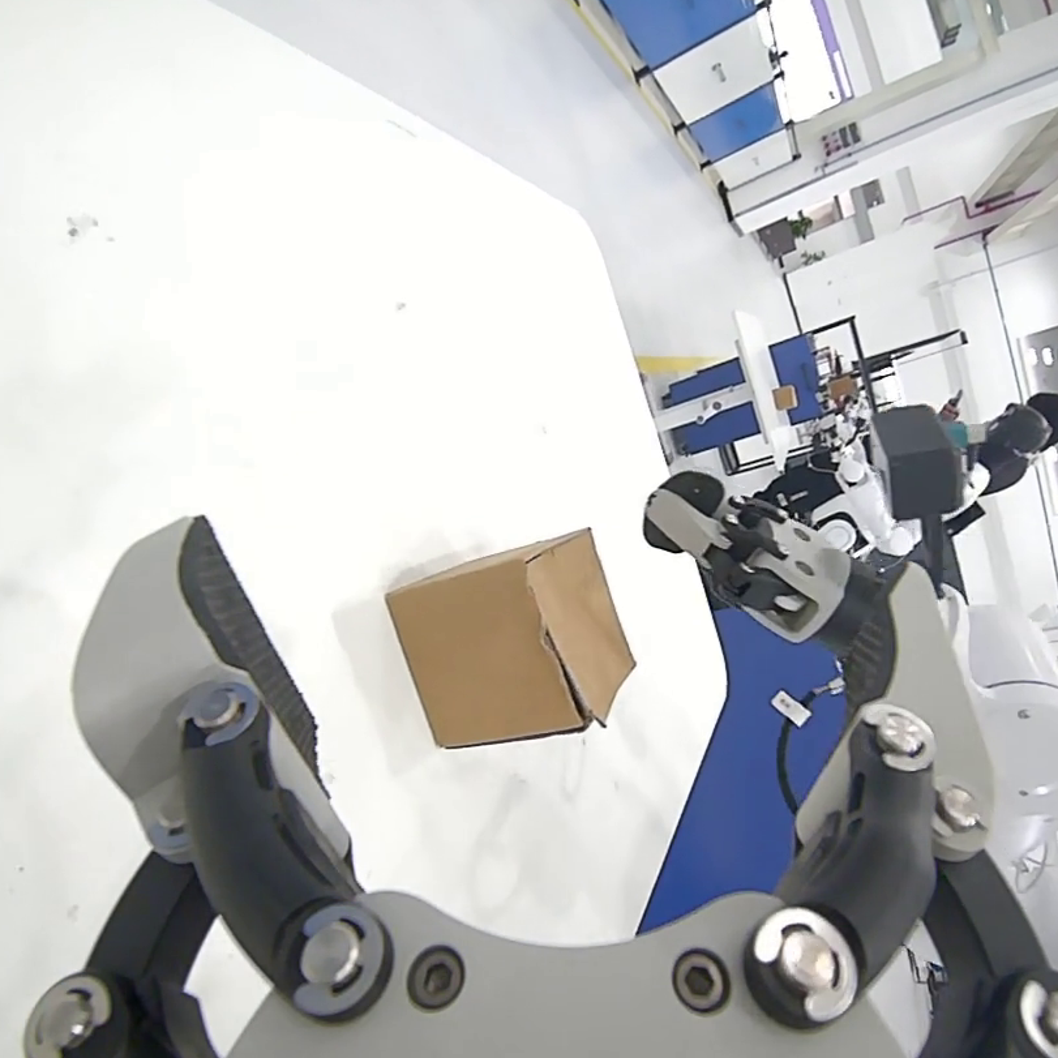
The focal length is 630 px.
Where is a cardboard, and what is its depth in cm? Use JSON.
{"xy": [515, 645], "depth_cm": 26.8}
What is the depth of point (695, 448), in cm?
319.8
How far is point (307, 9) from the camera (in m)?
1.447
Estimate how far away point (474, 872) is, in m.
0.311
